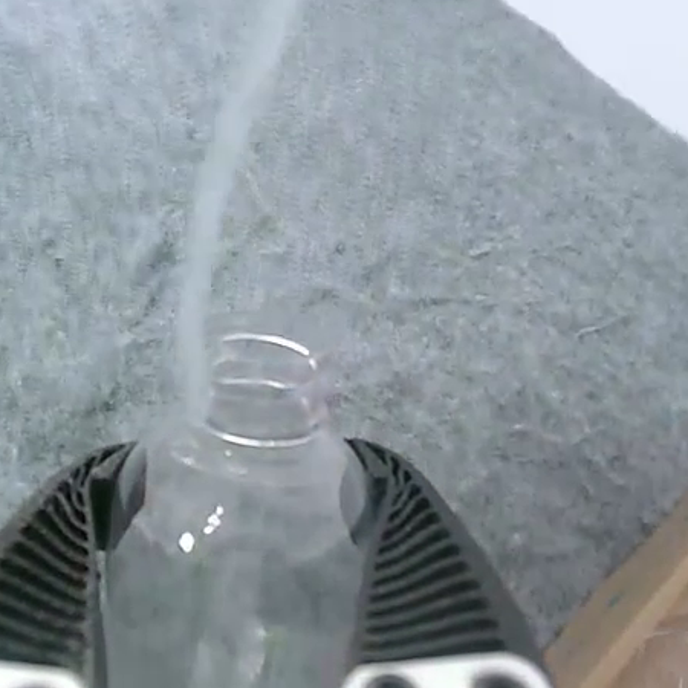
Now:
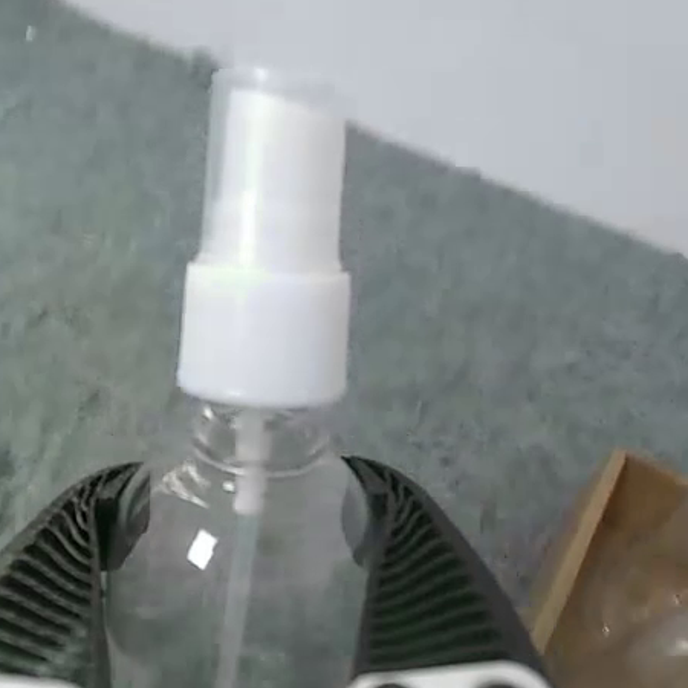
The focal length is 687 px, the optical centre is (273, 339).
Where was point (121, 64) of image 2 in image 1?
out of view
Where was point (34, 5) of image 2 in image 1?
out of view
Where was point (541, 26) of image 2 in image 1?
out of view
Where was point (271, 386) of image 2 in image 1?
moved
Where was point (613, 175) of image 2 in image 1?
out of view
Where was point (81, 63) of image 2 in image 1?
out of view
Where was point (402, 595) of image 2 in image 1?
on the gripper
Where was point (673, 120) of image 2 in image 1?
out of view
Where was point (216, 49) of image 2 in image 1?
out of view
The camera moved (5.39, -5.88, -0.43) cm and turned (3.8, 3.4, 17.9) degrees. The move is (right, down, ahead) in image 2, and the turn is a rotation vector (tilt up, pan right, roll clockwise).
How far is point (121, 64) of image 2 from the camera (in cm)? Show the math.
In image 1: out of view, so can't triangulate
Depth by eye ≈ 53.6 cm
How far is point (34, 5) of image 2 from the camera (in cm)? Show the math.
In image 1: out of view, so can't triangulate
Depth by eye ≈ 58.9 cm
